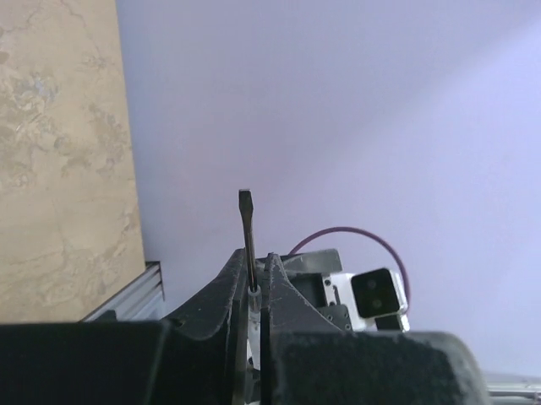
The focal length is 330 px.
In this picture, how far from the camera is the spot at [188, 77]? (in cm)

Roughly 67.3cm from the viewpoint.

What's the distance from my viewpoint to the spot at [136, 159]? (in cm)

Maybe 71.3cm.

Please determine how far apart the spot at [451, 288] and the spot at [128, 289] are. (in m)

Around 0.673m.

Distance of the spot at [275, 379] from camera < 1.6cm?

No

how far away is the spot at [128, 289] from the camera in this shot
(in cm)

I'd estimate 64.0cm.

